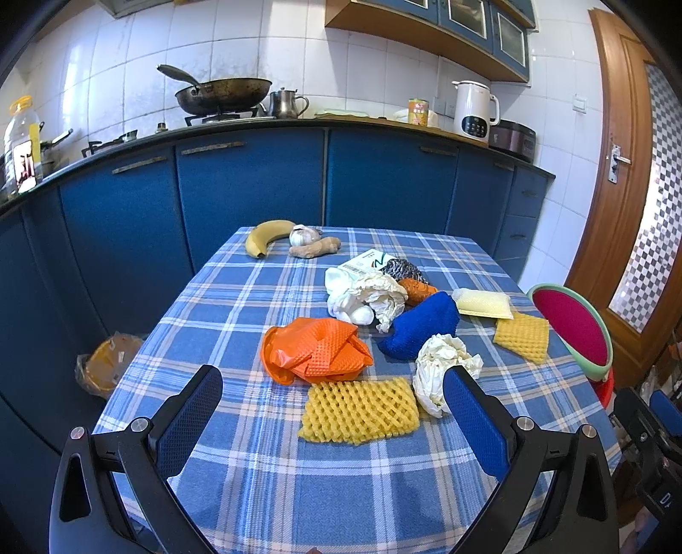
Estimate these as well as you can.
### Is the separation between the spot at pixel x=310, y=471 and the camera under 0.3 metres?
yes

### Say whether the spot at pixel x=322, y=267 is located less than 0.6 metres from the camera that shot this.
yes

### which one closer to camera, the spot at pixel x=459, y=228 or the spot at pixel x=431, y=183?
spot at pixel x=431, y=183

